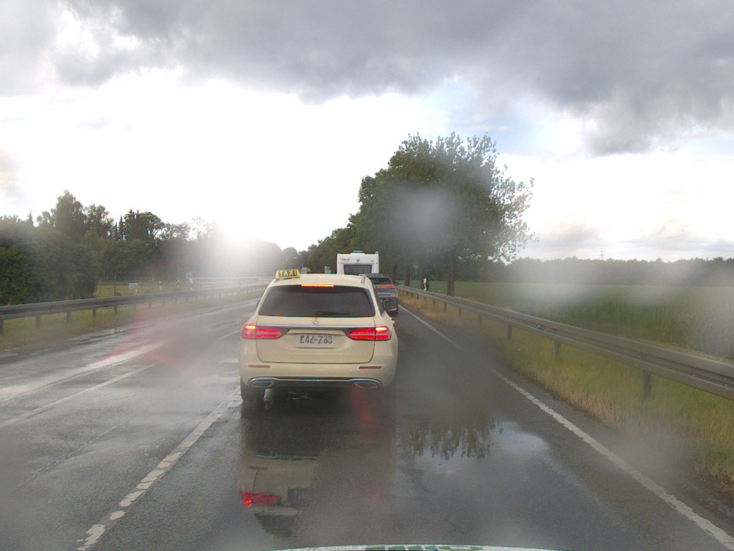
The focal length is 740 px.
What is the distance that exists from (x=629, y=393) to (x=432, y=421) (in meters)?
2.63

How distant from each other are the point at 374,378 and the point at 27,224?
4589 cm

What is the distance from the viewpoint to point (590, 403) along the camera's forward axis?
28.2ft

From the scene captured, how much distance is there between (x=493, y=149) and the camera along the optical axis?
166 feet

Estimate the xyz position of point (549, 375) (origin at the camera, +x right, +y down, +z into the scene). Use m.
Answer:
(2.55, 1.33, 10.27)

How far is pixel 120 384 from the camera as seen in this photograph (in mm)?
10222

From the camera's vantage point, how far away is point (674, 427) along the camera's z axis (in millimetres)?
7119

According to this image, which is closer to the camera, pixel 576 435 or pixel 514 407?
pixel 576 435

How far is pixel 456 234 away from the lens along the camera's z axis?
5065 cm

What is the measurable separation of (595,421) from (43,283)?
45562 mm

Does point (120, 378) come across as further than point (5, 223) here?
No

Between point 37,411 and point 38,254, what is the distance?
4147 centimetres

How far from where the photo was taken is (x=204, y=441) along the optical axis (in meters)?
7.53

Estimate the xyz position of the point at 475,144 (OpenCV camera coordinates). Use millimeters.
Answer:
(7851, -8980, 53239)

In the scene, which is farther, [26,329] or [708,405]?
[26,329]

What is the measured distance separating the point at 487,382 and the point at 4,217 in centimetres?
4423

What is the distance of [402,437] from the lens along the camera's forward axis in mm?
7692

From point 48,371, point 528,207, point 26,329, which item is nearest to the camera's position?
point 48,371

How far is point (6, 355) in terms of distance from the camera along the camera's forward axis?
15186 millimetres

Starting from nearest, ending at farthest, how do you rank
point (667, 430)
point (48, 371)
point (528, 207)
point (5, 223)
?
1. point (667, 430)
2. point (48, 371)
3. point (5, 223)
4. point (528, 207)

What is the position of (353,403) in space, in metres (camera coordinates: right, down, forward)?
(-0.14, 1.27, 7.74)

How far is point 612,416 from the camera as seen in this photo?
25.2 feet

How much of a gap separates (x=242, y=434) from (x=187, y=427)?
58 centimetres
